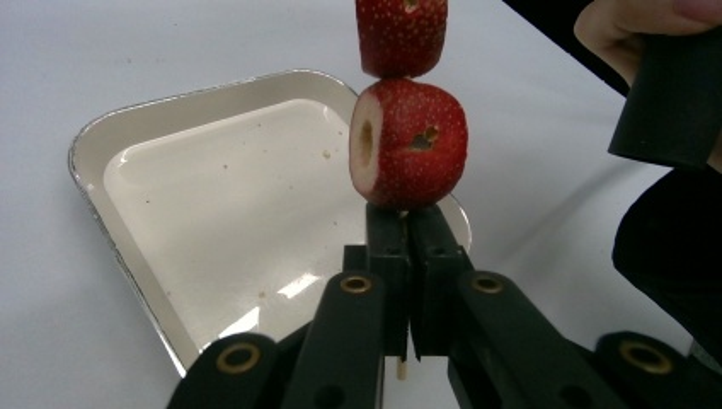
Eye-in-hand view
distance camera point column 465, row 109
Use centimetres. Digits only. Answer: 29.3
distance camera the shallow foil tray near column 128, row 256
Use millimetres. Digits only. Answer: 144
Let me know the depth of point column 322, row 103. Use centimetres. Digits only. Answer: 23.8
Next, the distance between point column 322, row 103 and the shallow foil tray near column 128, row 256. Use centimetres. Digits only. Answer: 14.3
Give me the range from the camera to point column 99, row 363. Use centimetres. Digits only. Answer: 13.0
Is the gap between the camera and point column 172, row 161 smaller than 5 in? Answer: no
